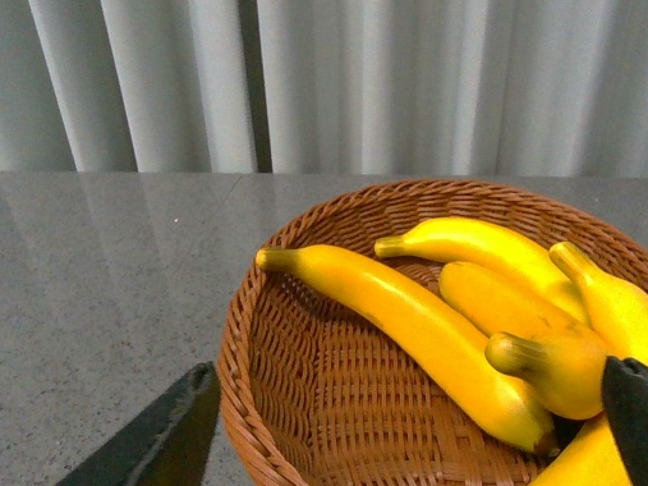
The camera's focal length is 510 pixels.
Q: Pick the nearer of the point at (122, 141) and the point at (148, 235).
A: Should be the point at (148, 235).
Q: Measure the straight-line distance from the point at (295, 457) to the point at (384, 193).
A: I'd say 9.4 inches.
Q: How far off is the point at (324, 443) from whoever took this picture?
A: About 10.2 inches from the camera.
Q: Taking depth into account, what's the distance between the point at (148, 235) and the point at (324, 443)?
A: Roughly 12.5 inches.
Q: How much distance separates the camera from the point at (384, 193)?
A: 16.3 inches, roughly.
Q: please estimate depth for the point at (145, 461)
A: It's roughly 2.8 inches from the lens.
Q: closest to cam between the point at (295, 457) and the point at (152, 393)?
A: The closer one is the point at (295, 457).
